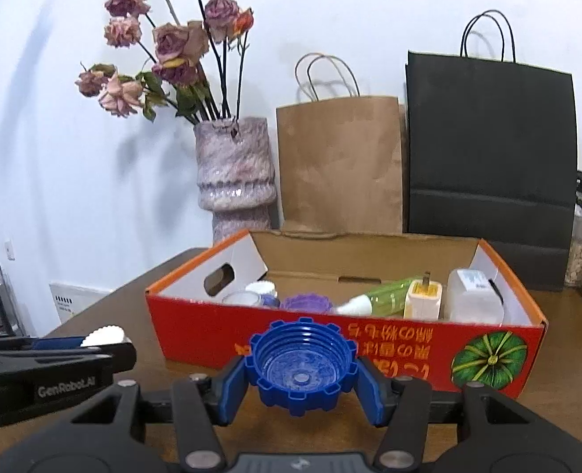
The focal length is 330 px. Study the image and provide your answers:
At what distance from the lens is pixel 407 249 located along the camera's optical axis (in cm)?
41.1

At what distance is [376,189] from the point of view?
475 millimetres

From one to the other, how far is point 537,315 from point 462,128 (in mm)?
284

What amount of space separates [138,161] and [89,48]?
0.41m

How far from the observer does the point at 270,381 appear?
0.12 meters

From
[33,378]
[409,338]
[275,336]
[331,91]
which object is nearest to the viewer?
[33,378]

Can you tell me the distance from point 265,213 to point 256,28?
36.5cm

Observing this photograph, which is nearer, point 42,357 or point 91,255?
point 42,357

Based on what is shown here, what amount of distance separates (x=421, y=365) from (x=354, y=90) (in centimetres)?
45.8

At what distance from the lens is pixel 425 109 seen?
0.39 m

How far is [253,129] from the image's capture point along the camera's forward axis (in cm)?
49.5

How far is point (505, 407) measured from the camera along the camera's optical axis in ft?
0.21

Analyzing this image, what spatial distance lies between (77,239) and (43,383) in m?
0.96

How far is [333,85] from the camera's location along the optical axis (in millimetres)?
525

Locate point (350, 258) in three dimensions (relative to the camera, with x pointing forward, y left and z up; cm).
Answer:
(43.9, -8.0, -2.9)

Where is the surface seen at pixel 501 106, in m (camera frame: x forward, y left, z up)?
(0.352, -0.275, 0.186)

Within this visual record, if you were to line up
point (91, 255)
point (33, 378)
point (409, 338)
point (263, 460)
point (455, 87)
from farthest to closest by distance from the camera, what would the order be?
point (91, 255)
point (455, 87)
point (409, 338)
point (33, 378)
point (263, 460)

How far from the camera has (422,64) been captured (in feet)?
1.25

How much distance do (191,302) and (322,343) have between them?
140mm

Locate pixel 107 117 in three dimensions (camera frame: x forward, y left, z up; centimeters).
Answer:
(70.6, 46.2, 31.9)

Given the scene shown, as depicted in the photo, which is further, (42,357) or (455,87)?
(455,87)

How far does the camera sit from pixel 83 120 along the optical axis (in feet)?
2.42

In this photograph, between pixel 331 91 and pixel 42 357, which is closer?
pixel 42 357
